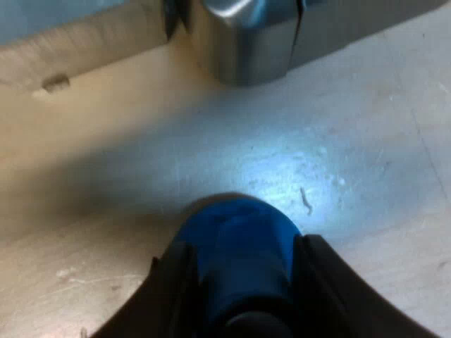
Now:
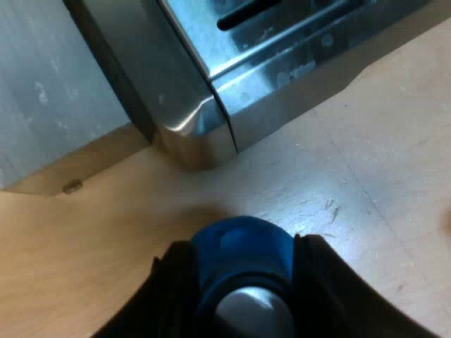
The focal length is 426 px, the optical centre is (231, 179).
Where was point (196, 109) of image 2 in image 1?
out of view
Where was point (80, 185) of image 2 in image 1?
[67, 83]
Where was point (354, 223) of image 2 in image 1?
[405, 184]
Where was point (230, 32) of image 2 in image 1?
out of view
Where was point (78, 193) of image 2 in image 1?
[61, 95]
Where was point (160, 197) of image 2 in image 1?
[171, 116]
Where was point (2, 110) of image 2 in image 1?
out of view
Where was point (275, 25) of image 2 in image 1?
out of view
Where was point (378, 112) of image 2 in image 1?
out of view
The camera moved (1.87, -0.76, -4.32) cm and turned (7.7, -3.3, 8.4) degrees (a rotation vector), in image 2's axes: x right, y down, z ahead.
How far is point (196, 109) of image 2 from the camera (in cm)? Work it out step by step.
Match in image 1: out of view, so can't triangulate
Depth: about 14.7 cm
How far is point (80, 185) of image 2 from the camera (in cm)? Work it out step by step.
Match in image 1: (67, 83)
Lens distortion: small
Without the rotation = (67, 83) rotated by (-7.7, 3.3, -8.4) degrees = (89, 165)
Parallax in y = 165 - 185 = -20 px
Pixels from centre = 165 - 179 = -14 px
Depth = (focal length * move down - pixels from centre * move ahead) / parallax = (426 * (-0.76) - (-14) * (-4.32)) / (-20) = (-323.76 - 60.48) / (-20) = -384.24 / (-20) = 19.2 cm
